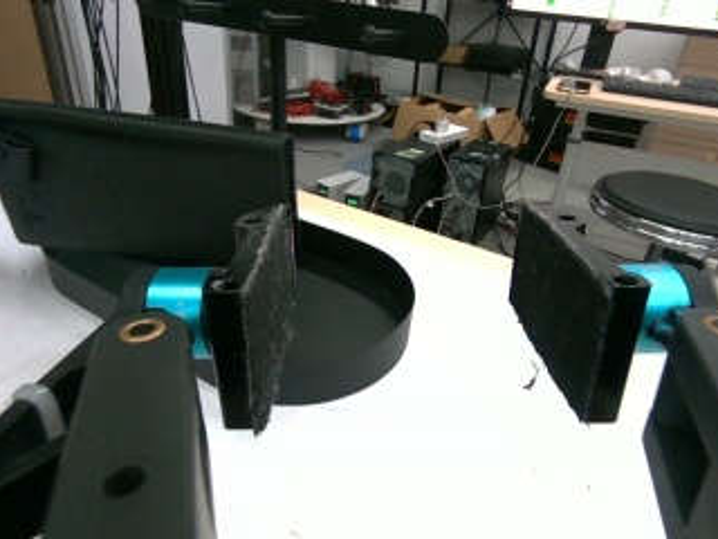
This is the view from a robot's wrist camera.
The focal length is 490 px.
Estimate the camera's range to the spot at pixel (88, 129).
25.5cm
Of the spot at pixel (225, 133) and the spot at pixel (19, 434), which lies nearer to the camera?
the spot at pixel (19, 434)
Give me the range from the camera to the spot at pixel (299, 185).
223.4cm
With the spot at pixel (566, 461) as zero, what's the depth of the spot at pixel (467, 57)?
268.6cm
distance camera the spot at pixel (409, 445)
24.9cm
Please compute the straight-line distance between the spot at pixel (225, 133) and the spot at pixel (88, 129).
7.8cm
